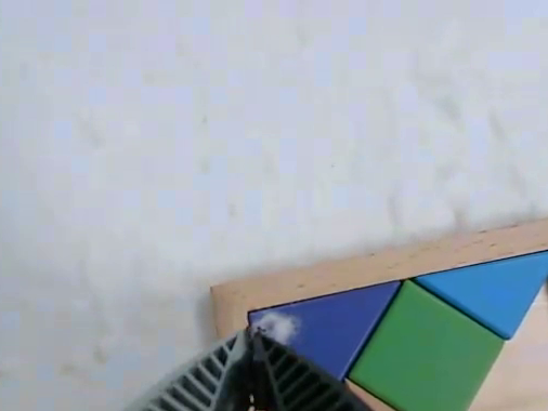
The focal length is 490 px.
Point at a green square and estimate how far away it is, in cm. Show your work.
Location: (427, 357)
Edges: (376, 329), (477, 392)
Size in pixels = sqrt((477 - 376)^2 + (392 - 329)^2) = 119 px
True size: about 3.5 cm
Depth = focal length * true size / size in pixels = 490 * 3.5 / 119 = 14.4 cm
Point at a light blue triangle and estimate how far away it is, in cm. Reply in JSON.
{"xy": [490, 288], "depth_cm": 15.4}
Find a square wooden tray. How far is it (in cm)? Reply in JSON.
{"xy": [388, 266], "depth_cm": 15.6}
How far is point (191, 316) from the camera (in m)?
0.155
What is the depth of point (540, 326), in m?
0.157
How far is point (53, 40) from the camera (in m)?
0.167
